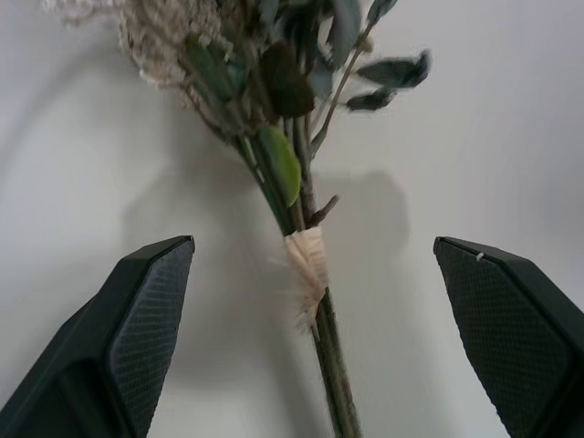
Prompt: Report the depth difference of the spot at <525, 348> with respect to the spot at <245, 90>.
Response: -44 mm

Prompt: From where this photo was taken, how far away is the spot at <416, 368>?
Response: 107 mm

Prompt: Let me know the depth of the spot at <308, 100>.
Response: 109 mm

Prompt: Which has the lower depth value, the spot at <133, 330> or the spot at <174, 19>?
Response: the spot at <133, 330>

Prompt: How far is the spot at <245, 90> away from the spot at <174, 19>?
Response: 32 mm

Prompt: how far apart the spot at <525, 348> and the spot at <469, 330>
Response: 19 mm

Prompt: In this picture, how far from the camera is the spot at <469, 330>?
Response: 85 mm

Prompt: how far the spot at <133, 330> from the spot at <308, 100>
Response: 79 mm

